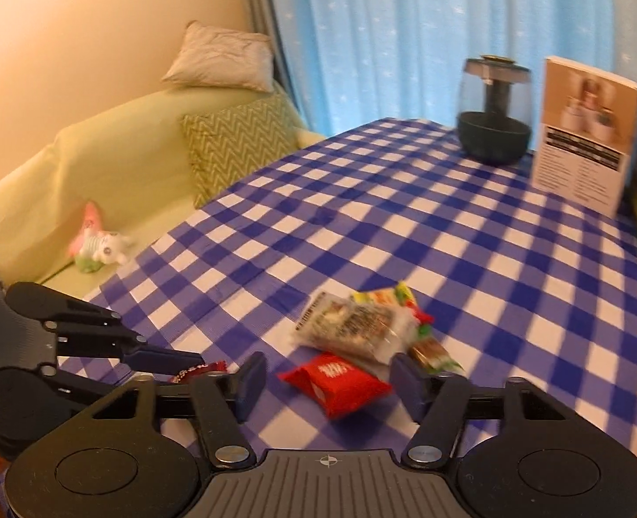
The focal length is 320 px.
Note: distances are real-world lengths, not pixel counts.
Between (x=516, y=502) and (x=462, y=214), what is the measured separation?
1.127ft

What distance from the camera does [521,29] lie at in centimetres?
47.6

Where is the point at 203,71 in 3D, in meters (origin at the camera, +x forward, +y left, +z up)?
(1.090, 0.450, 0.738)

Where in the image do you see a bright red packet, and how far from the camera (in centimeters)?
[336, 383], 17.5 centimeters

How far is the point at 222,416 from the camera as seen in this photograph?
0.069 m

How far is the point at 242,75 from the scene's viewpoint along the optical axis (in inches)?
45.00

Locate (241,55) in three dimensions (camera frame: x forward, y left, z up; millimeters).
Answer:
(1138, 318, 836)

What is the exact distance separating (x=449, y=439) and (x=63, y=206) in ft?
4.474

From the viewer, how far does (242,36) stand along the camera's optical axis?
1.184 meters

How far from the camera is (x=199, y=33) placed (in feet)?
3.748

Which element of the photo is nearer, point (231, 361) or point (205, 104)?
point (231, 361)

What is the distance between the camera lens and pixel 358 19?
34.45 inches

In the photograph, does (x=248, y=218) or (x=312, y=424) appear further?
(x=248, y=218)

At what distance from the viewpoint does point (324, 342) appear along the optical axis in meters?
0.216

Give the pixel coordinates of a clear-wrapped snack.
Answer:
[355, 328]

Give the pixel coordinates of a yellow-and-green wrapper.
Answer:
(395, 295)

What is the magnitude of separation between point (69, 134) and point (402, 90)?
1.176m

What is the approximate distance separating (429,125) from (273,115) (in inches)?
28.67

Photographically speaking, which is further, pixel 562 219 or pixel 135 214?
pixel 135 214

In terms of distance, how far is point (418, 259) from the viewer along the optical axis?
0.957 ft
